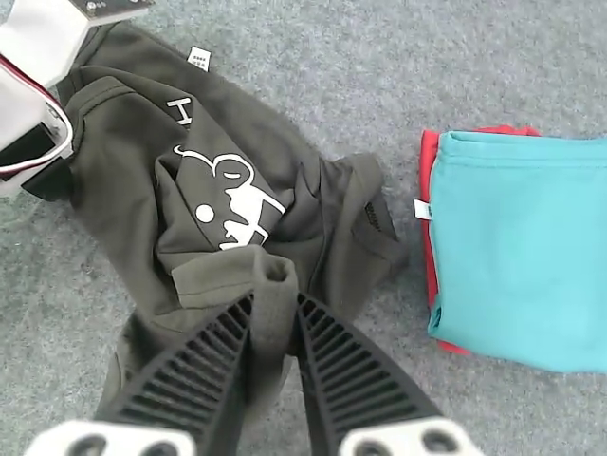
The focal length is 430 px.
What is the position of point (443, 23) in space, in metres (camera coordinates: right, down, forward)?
(0.113, -0.176, 0.370)

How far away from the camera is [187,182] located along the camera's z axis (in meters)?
0.268

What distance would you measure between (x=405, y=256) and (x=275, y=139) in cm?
13.1

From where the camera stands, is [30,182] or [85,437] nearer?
[85,437]

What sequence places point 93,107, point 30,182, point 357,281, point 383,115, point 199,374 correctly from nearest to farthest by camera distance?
1. point 199,374
2. point 30,182
3. point 93,107
4. point 357,281
5. point 383,115

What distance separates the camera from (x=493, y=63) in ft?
1.229

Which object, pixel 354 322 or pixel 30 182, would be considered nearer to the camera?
pixel 30 182

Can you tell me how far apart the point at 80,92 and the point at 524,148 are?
308 mm

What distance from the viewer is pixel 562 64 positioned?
0.391 meters

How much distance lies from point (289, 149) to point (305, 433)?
197 mm

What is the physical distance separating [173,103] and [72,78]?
65 millimetres

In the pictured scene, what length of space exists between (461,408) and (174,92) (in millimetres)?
308

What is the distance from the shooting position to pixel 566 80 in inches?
15.31

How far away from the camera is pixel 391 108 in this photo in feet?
1.136

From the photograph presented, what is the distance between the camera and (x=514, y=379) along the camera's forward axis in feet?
1.091

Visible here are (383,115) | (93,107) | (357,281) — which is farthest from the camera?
(383,115)

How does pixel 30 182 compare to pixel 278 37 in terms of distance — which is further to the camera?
pixel 278 37

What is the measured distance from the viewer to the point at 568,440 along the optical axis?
0.334 metres

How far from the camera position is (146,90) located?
0.949 ft

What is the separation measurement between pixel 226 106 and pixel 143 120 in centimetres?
6.0

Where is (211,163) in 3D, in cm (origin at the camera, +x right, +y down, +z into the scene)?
(-6.6, -4.2, 27.9)

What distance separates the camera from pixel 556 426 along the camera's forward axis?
334 mm

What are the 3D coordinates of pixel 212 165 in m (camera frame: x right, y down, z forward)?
(-0.065, -0.041, 0.279)
